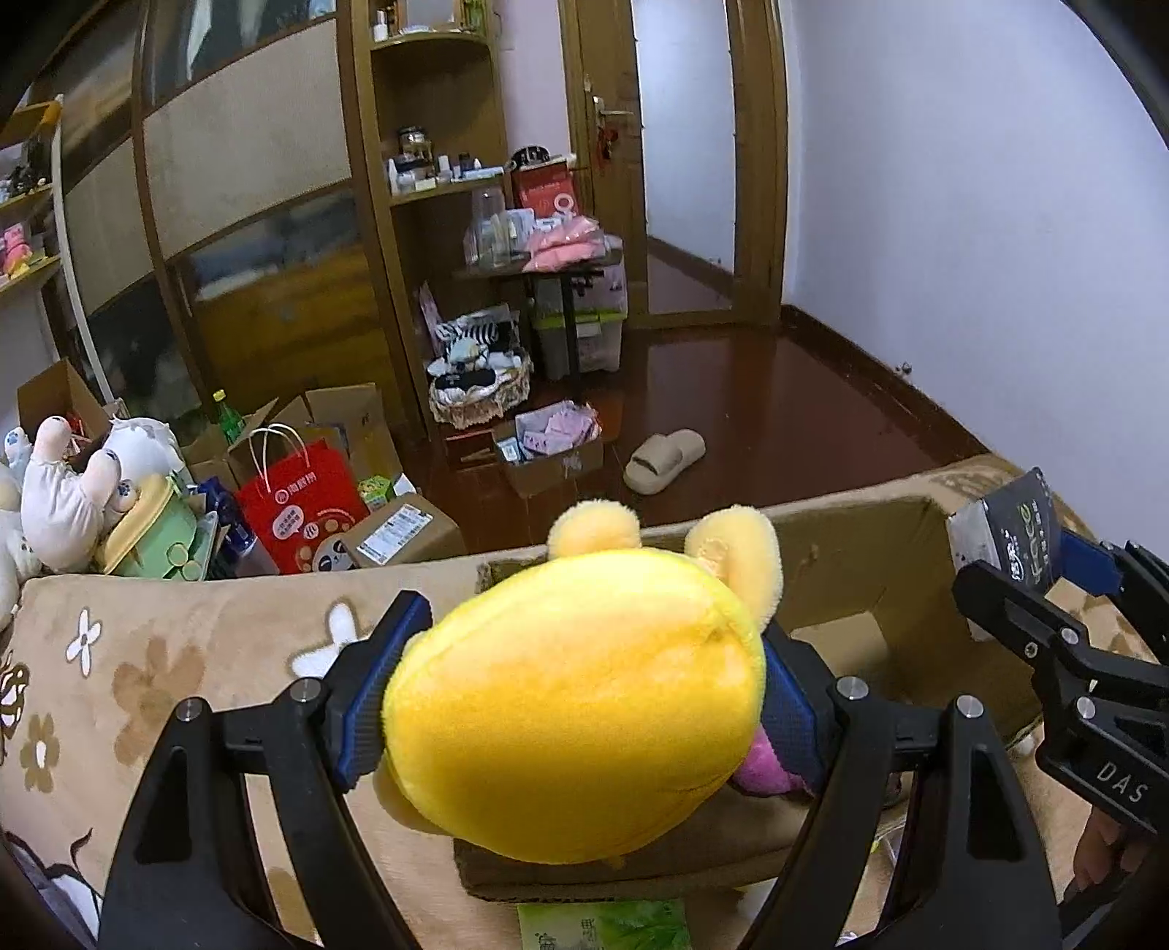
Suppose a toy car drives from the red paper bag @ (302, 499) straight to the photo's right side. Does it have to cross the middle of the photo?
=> yes
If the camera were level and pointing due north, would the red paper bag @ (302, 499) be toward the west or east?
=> west
